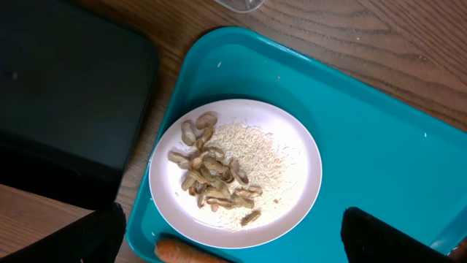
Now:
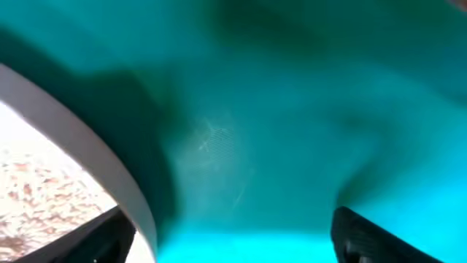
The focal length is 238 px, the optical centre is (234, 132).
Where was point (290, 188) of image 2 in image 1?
[359, 156]
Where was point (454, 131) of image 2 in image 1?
[406, 129]
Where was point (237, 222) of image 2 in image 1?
[338, 175]
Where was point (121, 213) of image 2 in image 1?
on the gripper
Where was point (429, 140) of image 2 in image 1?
[400, 133]
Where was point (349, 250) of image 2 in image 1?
on the gripper
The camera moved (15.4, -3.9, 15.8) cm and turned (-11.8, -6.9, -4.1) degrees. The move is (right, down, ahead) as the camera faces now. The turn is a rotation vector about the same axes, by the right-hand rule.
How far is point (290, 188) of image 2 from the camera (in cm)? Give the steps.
Same point in image 1: (359, 156)
Lens distortion: small
Corrected for the turn = (359, 156) rotated by (11.8, 6.9, 4.1) degrees = (397, 117)
Parallax in x = 397 - 290 = 107 px
Pixels from centre = 397 - 234 = 163 px
Depth = (focal length * move right - pixels from centre * move ahead) / parallax = (238 * 15.4 - 163 * 15.8) / 107 = (3665.2 - 2575.4) / 107 = 1089.8 / 107 = 10.2 cm
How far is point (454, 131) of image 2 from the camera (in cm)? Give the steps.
Same point in image 1: (406, 129)
Lens distortion: small
Corrected for the turn = (406, 129) rotated by (11.8, 6.9, 4.1) degrees = (460, 91)
Parallax in y = 91 - 131 = -40 px
Pixels from centre = 91 - 132 = -41 px
Depth = (focal length * move down - pixels from centre * move ahead) / parallax = (238 * (-3.9) - (-41) * 15.8) / (-40) = (-928.2 - (-647.8)) / (-40) = -280.4 / (-40) = 7.0 cm
